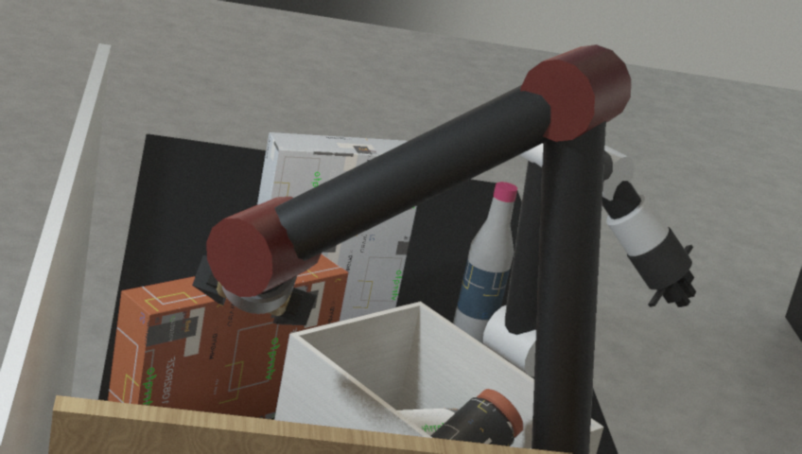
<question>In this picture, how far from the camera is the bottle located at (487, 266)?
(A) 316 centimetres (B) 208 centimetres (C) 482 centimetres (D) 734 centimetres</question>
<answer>(B)</answer>
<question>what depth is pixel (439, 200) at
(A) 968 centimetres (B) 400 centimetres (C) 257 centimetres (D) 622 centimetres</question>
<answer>(C)</answer>
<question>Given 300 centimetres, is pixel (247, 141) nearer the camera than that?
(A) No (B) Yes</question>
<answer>(A)</answer>
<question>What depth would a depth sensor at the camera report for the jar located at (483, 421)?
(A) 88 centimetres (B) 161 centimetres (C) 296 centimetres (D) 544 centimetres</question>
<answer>(B)</answer>
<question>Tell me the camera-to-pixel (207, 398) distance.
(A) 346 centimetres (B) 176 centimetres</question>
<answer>(B)</answer>
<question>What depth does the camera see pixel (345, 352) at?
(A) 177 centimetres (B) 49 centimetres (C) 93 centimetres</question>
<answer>(A)</answer>
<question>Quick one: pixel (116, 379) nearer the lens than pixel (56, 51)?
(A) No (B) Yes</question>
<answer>(B)</answer>
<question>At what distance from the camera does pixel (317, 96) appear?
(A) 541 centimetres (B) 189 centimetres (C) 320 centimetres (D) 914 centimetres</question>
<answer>(A)</answer>
